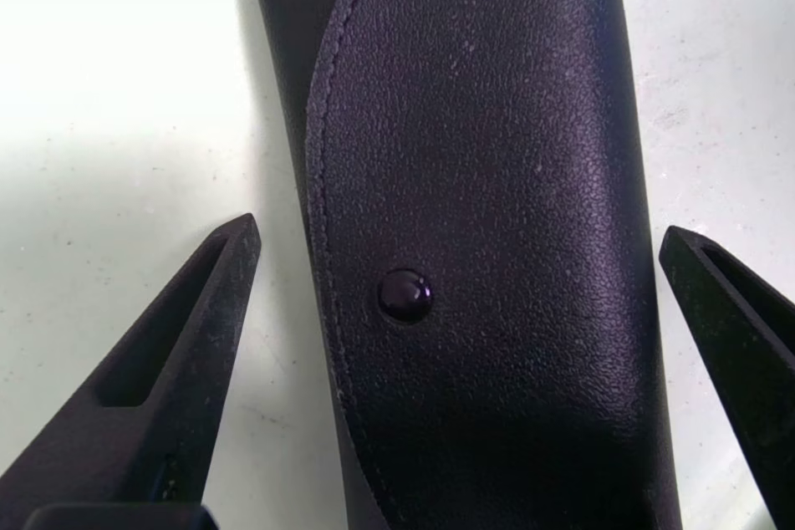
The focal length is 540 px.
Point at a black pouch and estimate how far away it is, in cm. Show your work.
Position in the image: (489, 165)
Edge pixels: (312, 267), (649, 228)
Apparent span = √((649 - 312)² + (267 - 228)²) = 339 px
Actual span ≈ 5.6 cm
Distance = focal length × actual span / apparent span = 540 × 5.6 / 339 = 8.9 cm
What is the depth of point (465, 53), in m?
0.083
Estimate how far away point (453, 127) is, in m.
0.085
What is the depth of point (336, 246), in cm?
9.0
